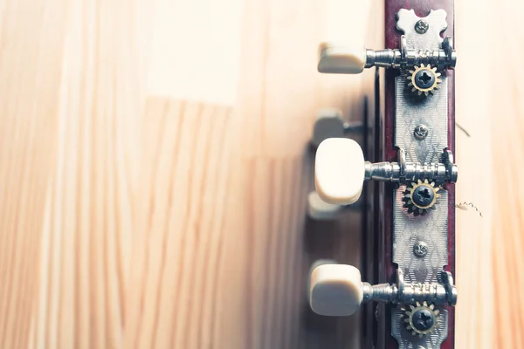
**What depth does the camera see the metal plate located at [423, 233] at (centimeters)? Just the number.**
28.6

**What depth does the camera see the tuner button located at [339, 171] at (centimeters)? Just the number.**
27.7

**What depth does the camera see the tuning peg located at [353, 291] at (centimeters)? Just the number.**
27.3

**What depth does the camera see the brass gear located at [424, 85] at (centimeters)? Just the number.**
28.5

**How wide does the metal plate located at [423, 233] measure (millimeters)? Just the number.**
16

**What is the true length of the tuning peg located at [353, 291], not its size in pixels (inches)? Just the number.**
1.7

